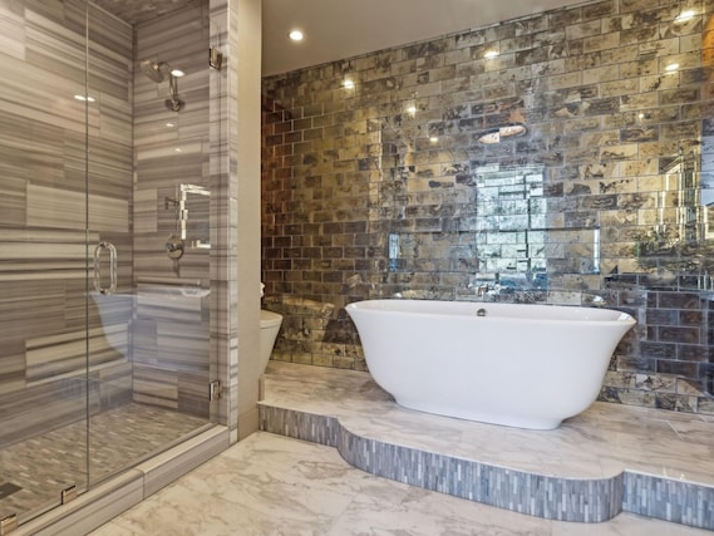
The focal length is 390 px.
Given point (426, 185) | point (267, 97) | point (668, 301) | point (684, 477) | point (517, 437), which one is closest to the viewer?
point (684, 477)

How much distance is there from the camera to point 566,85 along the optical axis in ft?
8.99

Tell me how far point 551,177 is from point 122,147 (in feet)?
10.0

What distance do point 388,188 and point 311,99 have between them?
112 cm

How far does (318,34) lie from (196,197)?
1667mm

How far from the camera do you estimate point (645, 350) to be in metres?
2.59

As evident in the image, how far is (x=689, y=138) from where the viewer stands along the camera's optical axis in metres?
2.47

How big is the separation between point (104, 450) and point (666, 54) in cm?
404

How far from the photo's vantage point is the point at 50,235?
2470mm

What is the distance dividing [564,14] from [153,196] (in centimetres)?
312

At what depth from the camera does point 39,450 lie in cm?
212

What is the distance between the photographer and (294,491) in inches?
72.1

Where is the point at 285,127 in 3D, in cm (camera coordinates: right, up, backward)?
(-67, 131, -366)

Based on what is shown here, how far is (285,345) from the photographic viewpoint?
12.1 ft

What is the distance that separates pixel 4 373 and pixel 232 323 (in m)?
1.24

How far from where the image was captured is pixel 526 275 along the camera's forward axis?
2.86 m

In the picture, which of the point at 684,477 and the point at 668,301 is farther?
the point at 668,301

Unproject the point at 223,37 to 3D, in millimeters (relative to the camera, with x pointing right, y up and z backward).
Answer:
(-756, 1312, -2238)

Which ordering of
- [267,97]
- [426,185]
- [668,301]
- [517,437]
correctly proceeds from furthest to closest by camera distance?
1. [267,97]
2. [426,185]
3. [668,301]
4. [517,437]

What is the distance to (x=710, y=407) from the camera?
243 centimetres

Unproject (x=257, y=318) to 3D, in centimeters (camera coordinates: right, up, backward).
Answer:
(-63, -32, -248)

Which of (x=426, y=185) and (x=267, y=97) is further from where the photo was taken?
(x=267, y=97)

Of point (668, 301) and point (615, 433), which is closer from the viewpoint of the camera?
point (615, 433)
